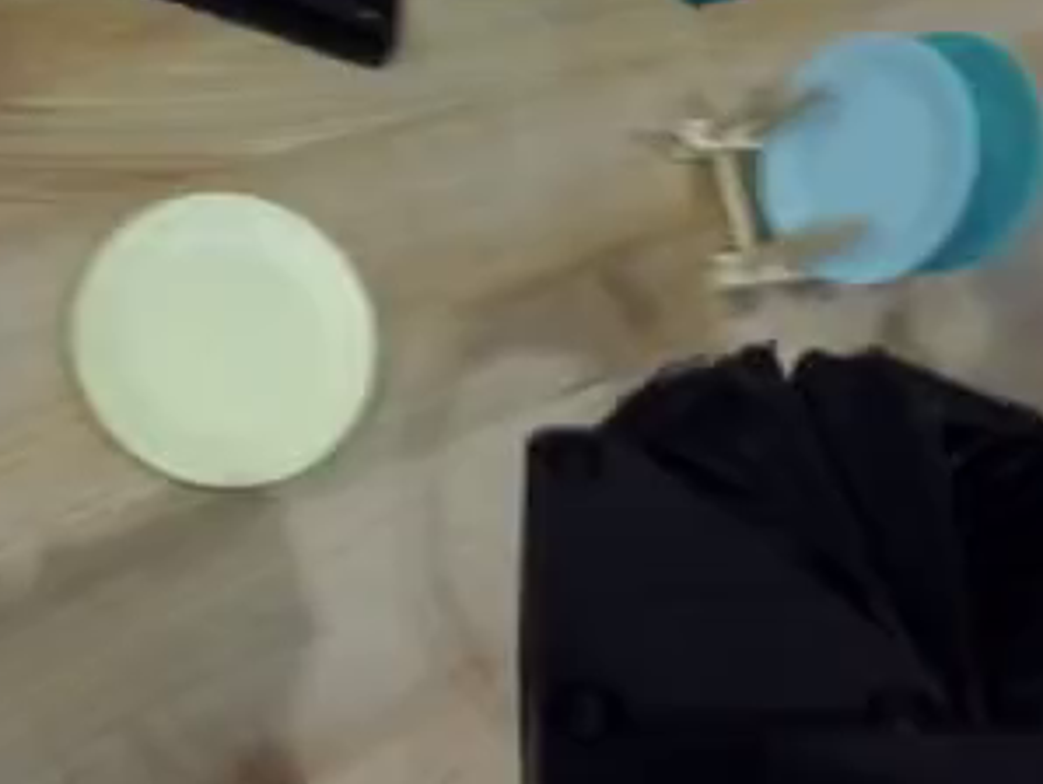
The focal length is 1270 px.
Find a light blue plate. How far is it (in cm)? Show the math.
Pixel: (873, 159)
Edge pixels: (818, 275), (926, 47)
Span in pixels = sqrt((926 - 818)^2 + (275 - 47)^2) = 252 px
True span ≈ 11.2 cm
Distance = focal length * true span / span in pixels = 1270 * 11.2 / 252 = 56.4 cm
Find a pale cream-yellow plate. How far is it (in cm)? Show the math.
Pixel: (218, 316)
Edge pixels: (85, 271), (361, 408)
Span in pixels = sqrt((361 - 85)^2 + (408 - 271)^2) = 308 px
True span ≈ 11.6 cm
Distance = focal length * true span / span in pixels = 1270 * 11.6 / 308 = 47.8 cm
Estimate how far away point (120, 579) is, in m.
0.44
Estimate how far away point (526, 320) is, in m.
0.55
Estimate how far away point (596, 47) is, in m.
0.62
